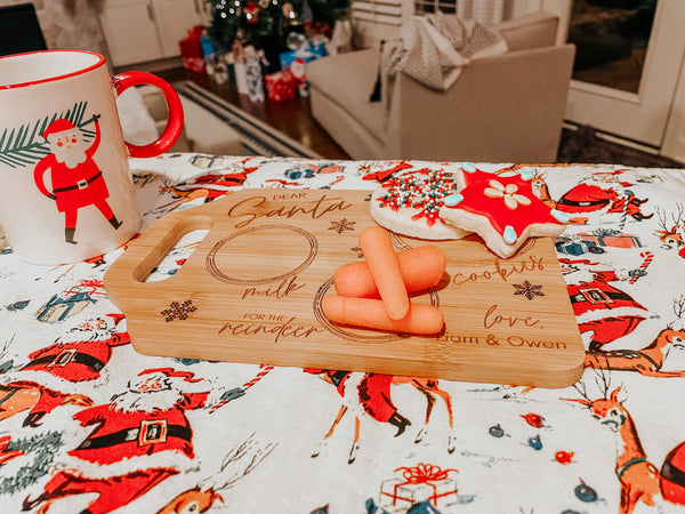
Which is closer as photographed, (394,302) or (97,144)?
(394,302)

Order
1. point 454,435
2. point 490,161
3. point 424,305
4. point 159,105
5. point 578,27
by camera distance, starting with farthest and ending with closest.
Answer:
point 578,27
point 490,161
point 159,105
point 424,305
point 454,435

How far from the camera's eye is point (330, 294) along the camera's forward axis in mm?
614

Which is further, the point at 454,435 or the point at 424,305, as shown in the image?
the point at 424,305

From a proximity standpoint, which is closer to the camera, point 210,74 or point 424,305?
point 424,305

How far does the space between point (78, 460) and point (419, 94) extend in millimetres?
2033

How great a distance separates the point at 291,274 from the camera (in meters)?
0.65

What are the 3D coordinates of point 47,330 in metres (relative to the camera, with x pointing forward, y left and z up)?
(0.62, 0.36, -0.09)

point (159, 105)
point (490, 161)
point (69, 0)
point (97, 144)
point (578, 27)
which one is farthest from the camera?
point (69, 0)

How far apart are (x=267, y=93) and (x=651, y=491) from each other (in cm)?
410

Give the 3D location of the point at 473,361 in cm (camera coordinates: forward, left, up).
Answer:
(51, -13, -10)

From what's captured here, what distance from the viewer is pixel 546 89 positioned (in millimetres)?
2402

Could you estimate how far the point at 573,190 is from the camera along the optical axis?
0.86 metres

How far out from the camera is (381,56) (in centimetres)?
222

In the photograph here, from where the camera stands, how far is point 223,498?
1.37 feet

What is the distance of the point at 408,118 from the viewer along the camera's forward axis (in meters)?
2.24

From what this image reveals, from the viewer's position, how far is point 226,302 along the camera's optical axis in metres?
0.61

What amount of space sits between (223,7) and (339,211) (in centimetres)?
392

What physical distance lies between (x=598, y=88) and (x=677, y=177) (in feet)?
8.96

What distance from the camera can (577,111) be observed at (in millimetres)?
3379

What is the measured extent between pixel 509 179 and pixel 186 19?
5673mm

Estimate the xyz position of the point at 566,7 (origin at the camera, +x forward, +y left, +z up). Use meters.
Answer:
(3.27, -1.44, 1.60)

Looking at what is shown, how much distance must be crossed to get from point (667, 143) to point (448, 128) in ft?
4.90
